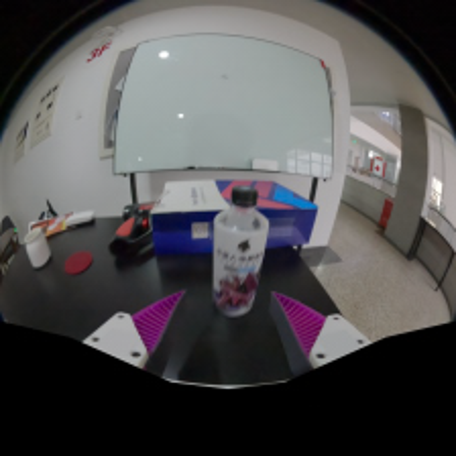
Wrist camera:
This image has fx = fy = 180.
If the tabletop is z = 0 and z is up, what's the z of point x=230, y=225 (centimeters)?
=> 15.2
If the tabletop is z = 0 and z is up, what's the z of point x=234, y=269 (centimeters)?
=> 9.9
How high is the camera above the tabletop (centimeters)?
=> 24.1
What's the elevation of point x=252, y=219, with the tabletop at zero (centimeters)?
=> 15.8
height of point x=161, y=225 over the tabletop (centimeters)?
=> 6.9
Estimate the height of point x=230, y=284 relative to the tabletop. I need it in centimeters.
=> 7.4
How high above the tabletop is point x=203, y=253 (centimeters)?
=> 0.0
